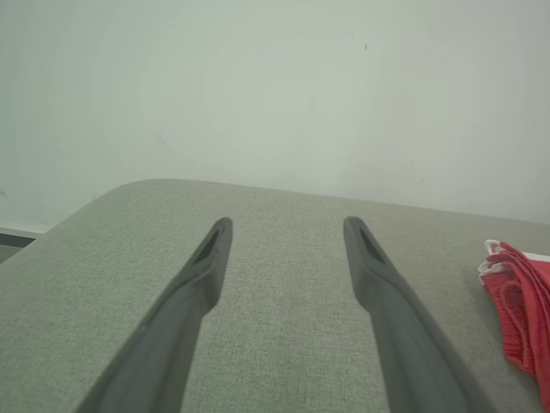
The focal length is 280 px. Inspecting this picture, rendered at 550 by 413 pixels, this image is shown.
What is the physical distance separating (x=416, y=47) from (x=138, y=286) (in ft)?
1.95

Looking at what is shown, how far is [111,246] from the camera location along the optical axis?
1.024 feet

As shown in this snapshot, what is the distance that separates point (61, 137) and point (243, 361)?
27.13 inches

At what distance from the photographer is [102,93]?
23.20 inches

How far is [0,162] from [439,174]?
1.04 metres

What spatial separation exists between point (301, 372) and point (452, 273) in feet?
0.68

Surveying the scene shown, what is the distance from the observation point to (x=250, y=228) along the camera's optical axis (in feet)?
1.14

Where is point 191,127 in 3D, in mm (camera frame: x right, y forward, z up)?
(-178, 604, 168)

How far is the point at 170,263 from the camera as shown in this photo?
286 millimetres

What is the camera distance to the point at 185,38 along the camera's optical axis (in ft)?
1.76

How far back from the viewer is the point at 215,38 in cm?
53.4

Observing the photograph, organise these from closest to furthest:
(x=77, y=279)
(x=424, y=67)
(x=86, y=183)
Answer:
(x=77, y=279) → (x=424, y=67) → (x=86, y=183)

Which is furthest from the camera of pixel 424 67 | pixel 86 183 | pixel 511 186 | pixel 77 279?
pixel 86 183

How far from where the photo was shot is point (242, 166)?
0.63 metres

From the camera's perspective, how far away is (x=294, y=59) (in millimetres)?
537

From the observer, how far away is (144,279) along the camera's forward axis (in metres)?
0.27

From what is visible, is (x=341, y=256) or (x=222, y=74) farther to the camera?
(x=222, y=74)

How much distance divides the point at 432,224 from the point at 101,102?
2.223ft

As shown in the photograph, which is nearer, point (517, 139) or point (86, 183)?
point (517, 139)

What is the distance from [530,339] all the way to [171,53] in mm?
666

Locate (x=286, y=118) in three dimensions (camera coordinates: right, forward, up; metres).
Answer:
(0.025, 0.580, 0.182)

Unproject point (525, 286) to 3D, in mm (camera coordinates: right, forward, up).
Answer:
(206, 210, -65)

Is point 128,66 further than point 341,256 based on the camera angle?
Yes
